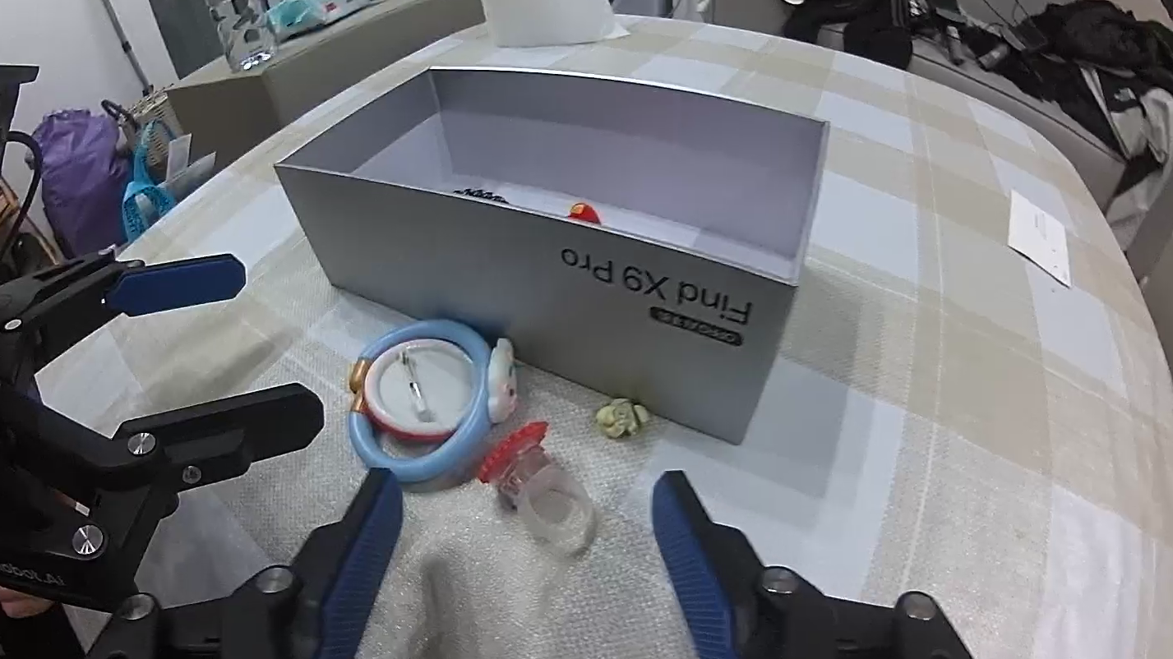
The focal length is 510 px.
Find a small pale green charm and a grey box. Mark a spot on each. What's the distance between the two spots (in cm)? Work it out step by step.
Small pale green charm: at (621, 420), depth ≈ 14.5 cm
Grey box: at (541, 287), depth ≈ 13.7 cm
Gap across the image ≈ 4.4 cm
Depth gap = 14.5 - 13.7 = 0.8 cm
Straight-line distance = √(gap across the image² + depth gap²) = √(4.4² + 0.8²) = 4.5 cm
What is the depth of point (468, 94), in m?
0.22
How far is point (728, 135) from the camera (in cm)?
16.8
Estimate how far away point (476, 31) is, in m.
0.50
